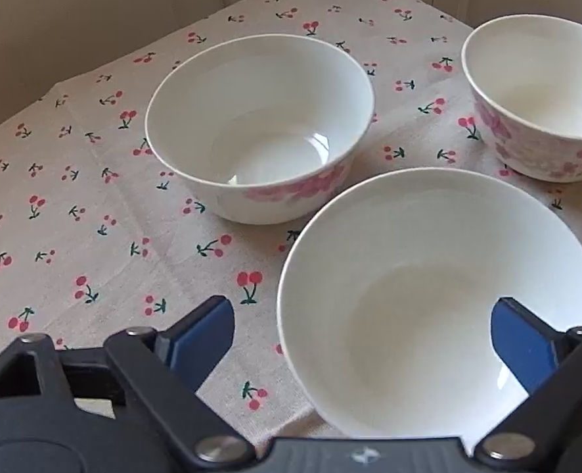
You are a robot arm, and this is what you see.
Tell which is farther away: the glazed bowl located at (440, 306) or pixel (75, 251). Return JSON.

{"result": "pixel (75, 251)"}

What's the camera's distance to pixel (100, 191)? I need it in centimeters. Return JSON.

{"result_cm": 27.2}

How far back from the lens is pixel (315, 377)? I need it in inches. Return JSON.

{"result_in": 6.1}

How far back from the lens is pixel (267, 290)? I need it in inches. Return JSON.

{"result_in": 8.9}

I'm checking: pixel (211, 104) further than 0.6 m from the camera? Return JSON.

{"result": false}

